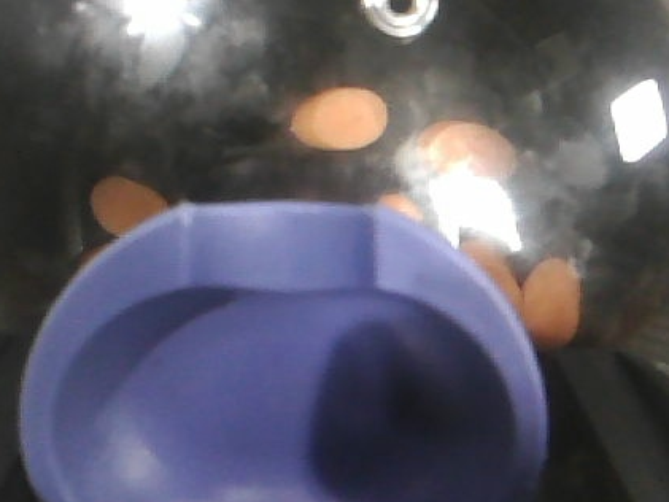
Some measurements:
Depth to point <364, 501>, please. Approximately 9.2 cm.
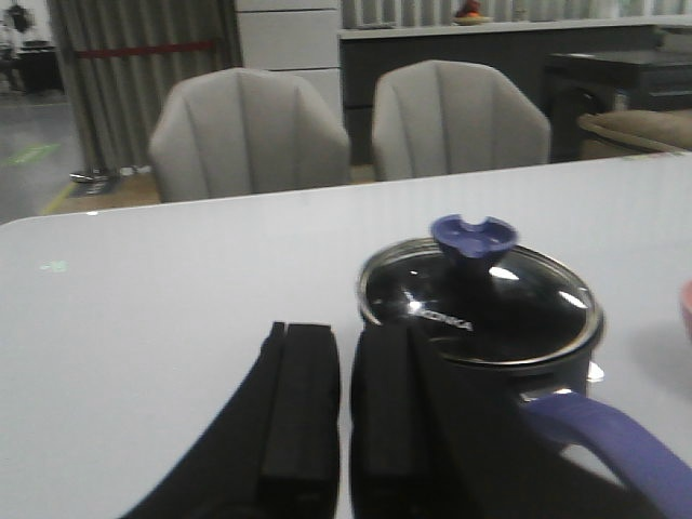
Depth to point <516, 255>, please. Approximately 43.8 cm.
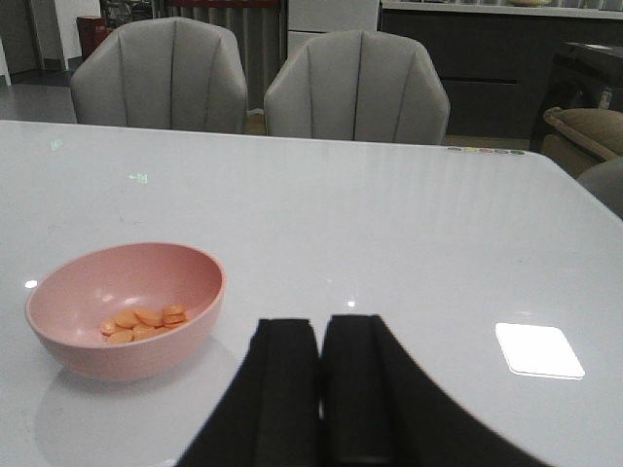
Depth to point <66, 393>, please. Approximately 33.5 cm.
